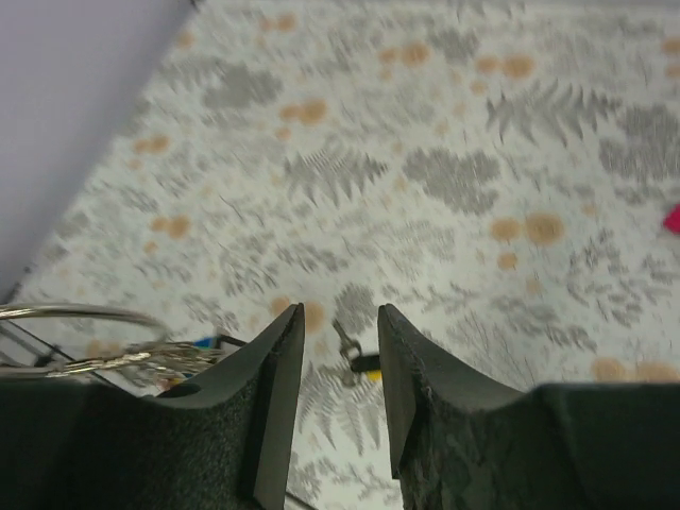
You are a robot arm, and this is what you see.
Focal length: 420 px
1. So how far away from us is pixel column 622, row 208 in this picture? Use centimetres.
Roughly 44.3 centimetres.
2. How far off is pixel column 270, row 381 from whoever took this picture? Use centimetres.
Roughly 8.2 centimetres.
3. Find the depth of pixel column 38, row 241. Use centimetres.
Roughly 75.2 centimetres.
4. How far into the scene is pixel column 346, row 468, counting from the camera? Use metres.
Roughly 0.432 metres.
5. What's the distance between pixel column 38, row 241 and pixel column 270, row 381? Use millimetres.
Roughly 864 millimetres.
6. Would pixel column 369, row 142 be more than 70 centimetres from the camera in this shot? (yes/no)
No.
